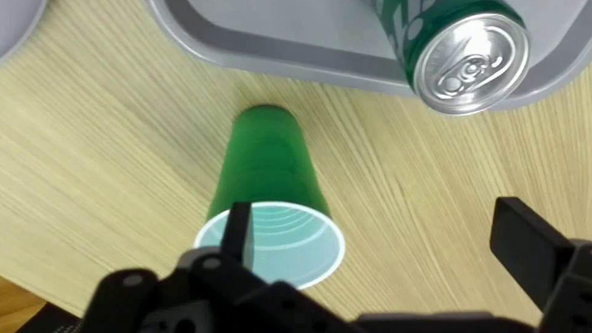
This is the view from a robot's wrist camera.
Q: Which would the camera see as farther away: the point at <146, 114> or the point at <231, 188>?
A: The point at <146, 114>
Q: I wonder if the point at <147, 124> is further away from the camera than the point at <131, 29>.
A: Yes
